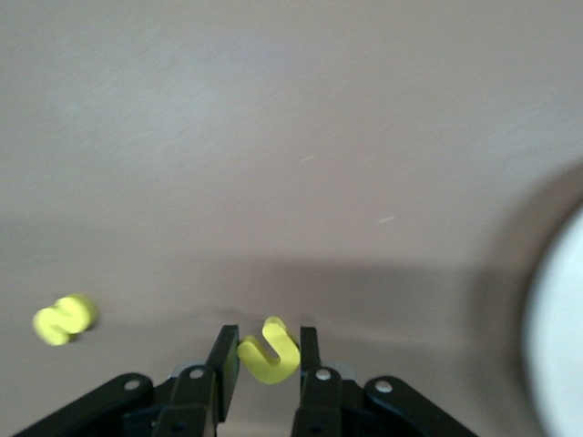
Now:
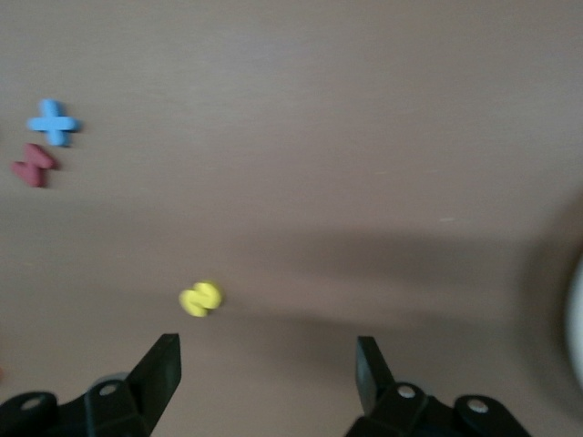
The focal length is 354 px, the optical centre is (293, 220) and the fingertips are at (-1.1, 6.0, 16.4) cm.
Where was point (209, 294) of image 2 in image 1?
[75, 313]
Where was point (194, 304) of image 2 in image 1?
[53, 328]
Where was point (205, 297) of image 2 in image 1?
[69, 317]
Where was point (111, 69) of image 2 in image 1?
out of view
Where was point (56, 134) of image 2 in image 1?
out of view
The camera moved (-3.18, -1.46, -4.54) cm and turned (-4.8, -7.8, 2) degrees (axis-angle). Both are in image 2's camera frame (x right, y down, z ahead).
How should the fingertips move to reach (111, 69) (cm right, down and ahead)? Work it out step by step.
Match in image 1: out of view, so can't triangulate
Depth ≈ 23.3 cm
Right of the camera ≈ -12.2 cm
Down from the camera ≈ -10.0 cm
Offset = (right, down, depth) - fingertips = (-12.2, -10.0, 23.3) - (-1.1, 6.0, 16.4) = (-11.1, -16.0, 6.9) cm
Between the fingers? no
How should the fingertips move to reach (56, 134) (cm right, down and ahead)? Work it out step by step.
Match in image 1: out of view, so can't triangulate
Depth ≈ 23.5 cm
Right of the camera ≈ -15.9 cm
Down from the camera ≈ -5.8 cm
Offset = (right, down, depth) - fingertips = (-15.9, -5.8, 23.5) - (-1.1, 6.0, 16.4) = (-14.8, -11.8, 7.1) cm
Between the fingers? no
